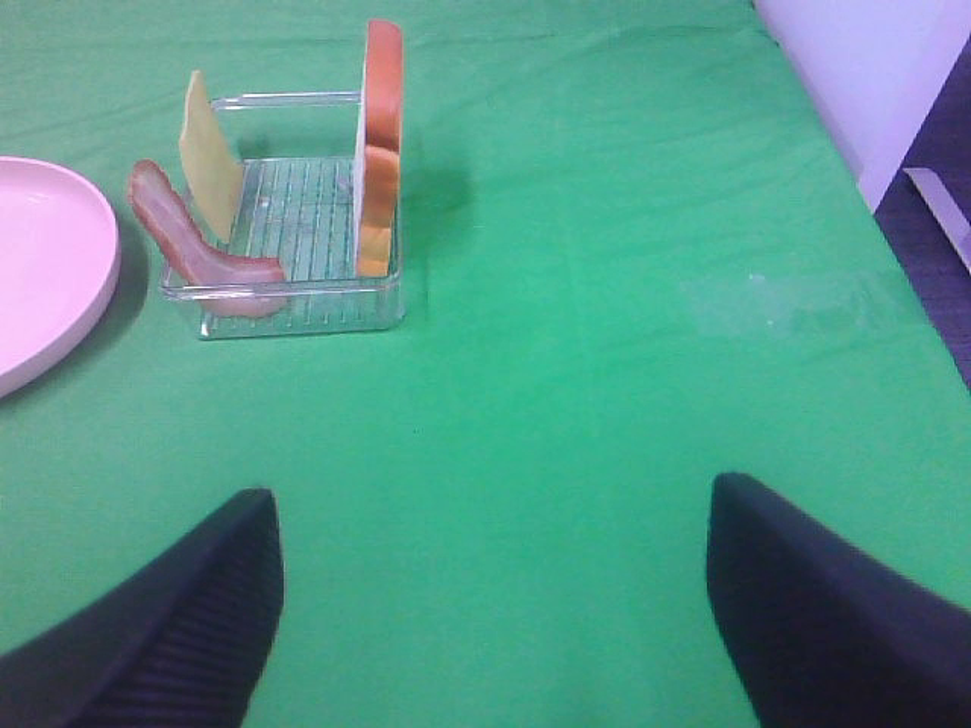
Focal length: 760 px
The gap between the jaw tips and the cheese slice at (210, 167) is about 444mm.
